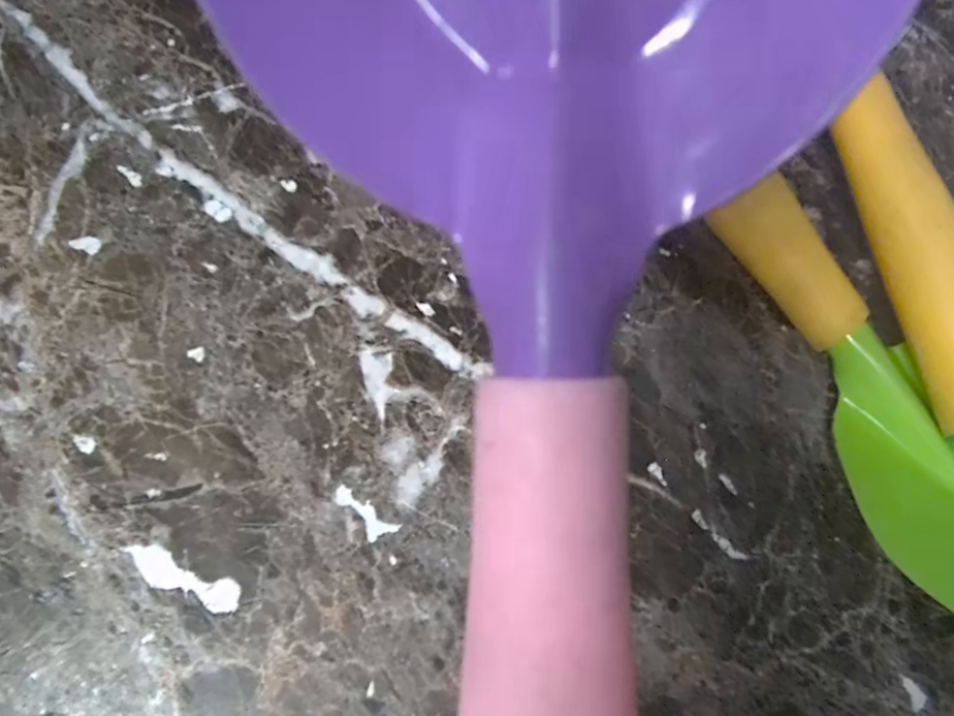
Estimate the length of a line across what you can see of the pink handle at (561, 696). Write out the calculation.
True span ≈ 1.9 cm
Endpoints: (461, 695), (637, 698)
Apparent span = √((637 − 461)² + (698 − 695)²) = 176 px
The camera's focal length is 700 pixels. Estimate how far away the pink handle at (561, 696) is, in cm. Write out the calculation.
Depth = focal length × true span ÷ apparent span = 700 × 1.9 ÷ 176 = 7.6 cm
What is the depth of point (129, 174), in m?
0.201
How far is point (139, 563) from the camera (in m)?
0.170
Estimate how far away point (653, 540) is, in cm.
18.1
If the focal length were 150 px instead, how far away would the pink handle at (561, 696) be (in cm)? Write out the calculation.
Depth = focal length × true span ÷ apparent span = 150 × 1.9 ÷ 176 = 1.6 cm
